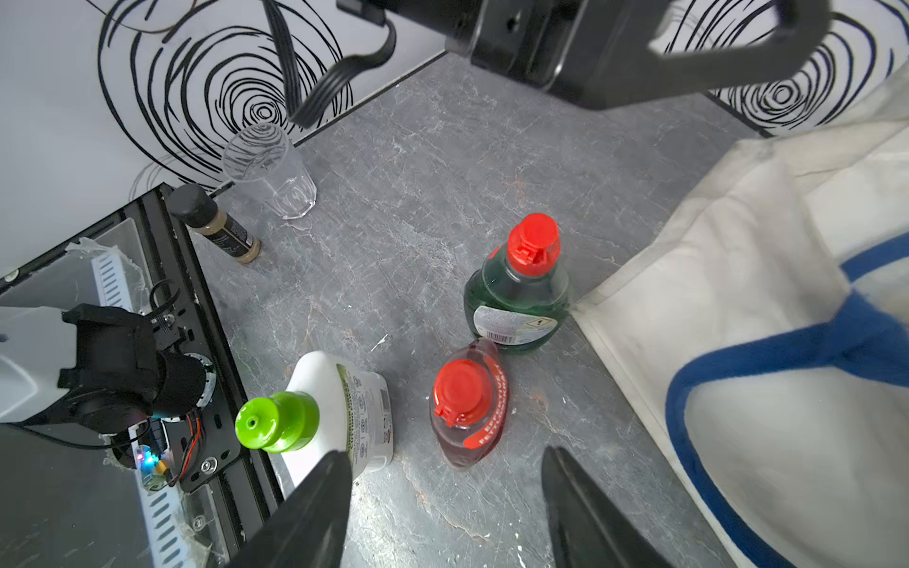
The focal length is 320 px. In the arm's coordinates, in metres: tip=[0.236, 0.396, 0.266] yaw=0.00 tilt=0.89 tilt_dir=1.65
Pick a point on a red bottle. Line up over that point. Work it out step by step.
Red bottle: at (467, 413)
Where the gripper would land: (462, 450)
Gap right in the image ≈ 0.005 m
Gap up in the image ≈ 0.016 m
Image right, in the arm's axes = (cos(yaw), sin(yaw)) = (cos(0.00), sin(0.00)) = (1.000, 0.000)
Image up, in the arm's axes = (-sin(yaw), cos(yaw)) = (0.000, 1.000)
Move = gap right × image right + gap up × image up = 0.005 × (1.000, 0.000) + 0.016 × (0.000, 1.000) = (0.005, 0.016) m
Target = tip + move = (0.236, 0.396) + (0.005, 0.016) = (0.241, 0.412) m
Distance to move = √(0.005² + 0.016²) = 0.017 m
Lined up to begin with (within 0.02 m)? 0.017 < 0.02, so yes
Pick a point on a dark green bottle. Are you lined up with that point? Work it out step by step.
Dark green bottle: at (517, 295)
Where the gripper would land: (462, 450)
Gap right in the image ≈ 0.037 m
Gap up in the image ≈ 0.086 m
Image right, in the arm's axes = (cos(yaw), sin(yaw)) = (cos(0.00), sin(0.00)) = (1.000, 0.000)
Image up, in the arm's axes = (-sin(yaw), cos(yaw)) = (0.000, 1.000)
Move = gap right × image right + gap up × image up = 0.037 × (1.000, 0.000) + 0.086 × (0.000, 1.000) = (0.037, 0.086) m
Target = tip + move = (0.236, 0.396) + (0.037, 0.086) = (0.273, 0.482) m
Distance to move = √(0.037² + 0.086²) = 0.094 m
Lined up (within 0.02 m)? 0.094 ≥ 0.02, so no
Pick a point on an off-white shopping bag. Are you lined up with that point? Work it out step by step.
Off-white shopping bag: at (737, 295)
Where the gripper would land: (462, 450)
Gap right in the image ≈ 0.157 m
Gap up in the image ≈ 0.077 m
Image right, in the arm's axes = (cos(yaw), sin(yaw)) = (cos(0.00), sin(0.00)) = (1.000, 0.000)
Image up, in the arm's axes = (-sin(yaw), cos(yaw)) = (0.000, 1.000)
Move = gap right × image right + gap up × image up = 0.157 × (1.000, 0.000) + 0.077 × (0.000, 1.000) = (0.157, 0.077) m
Target = tip + move = (0.236, 0.396) + (0.157, 0.077) = (0.393, 0.473) m
Distance to move = √(0.157² + 0.077²) = 0.175 m
Lined up (within 0.02 m)? 0.175 ≥ 0.02, so no
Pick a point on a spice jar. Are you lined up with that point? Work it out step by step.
Spice jar: at (216, 224)
Where the gripper would land: (462, 450)
Gap right in the image ≈ -0.284 m
Gap up in the image ≈ 0.210 m
Image right, in the arm's axes = (cos(yaw), sin(yaw)) = (cos(0.00), sin(0.00)) = (1.000, 0.000)
Image up, in the arm's axes = (-sin(yaw), cos(yaw)) = (0.000, 1.000)
Move = gap right × image right + gap up × image up = -0.284 × (1.000, 0.000) + 0.210 × (0.000, 1.000) = (-0.284, 0.210) m
Target = tip + move = (0.236, 0.396) + (-0.284, 0.210) = (-0.048, 0.606) m
Distance to move = √((-0.284)² + 0.210²) = 0.353 m
Lined up (within 0.02 m)? 0.353 ≥ 0.02, so no
